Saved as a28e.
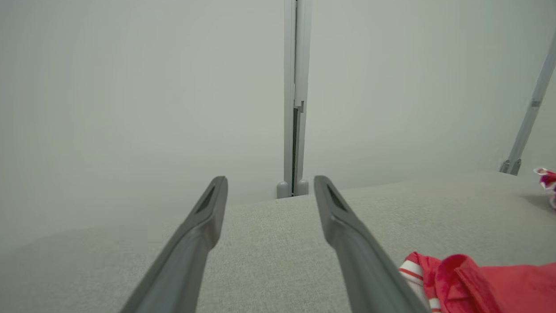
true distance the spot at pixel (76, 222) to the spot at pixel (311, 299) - 0.781 m
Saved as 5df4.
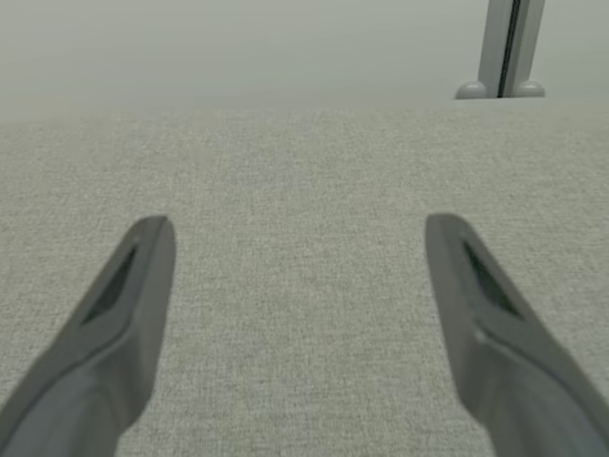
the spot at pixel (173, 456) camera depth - 0.234 m
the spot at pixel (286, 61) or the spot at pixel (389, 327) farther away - the spot at pixel (286, 61)
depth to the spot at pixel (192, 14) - 0.757 m
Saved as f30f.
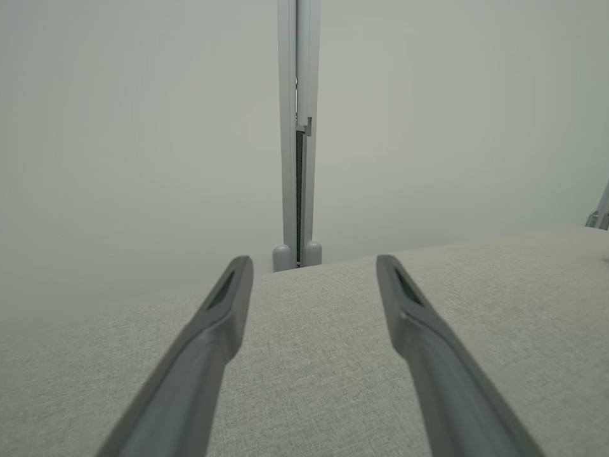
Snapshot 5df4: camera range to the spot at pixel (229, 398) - 0.252 m
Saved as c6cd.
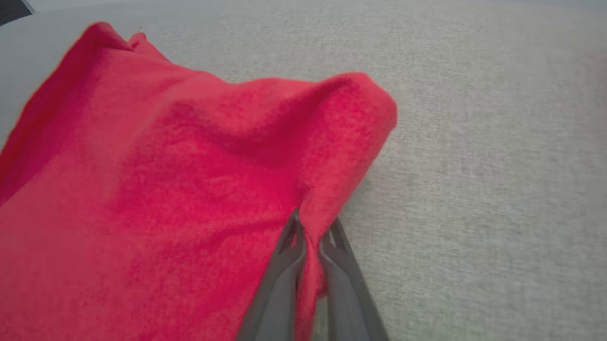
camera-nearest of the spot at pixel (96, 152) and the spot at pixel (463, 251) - the spot at pixel (463, 251)
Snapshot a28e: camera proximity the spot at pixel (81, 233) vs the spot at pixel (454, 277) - the spot at pixel (454, 277)
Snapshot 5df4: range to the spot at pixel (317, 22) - 0.766 m
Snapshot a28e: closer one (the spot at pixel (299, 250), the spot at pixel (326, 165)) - the spot at pixel (299, 250)
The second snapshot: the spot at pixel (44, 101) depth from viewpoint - 0.821 m
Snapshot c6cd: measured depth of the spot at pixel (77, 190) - 0.136 m
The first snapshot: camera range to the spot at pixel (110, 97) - 0.556 m
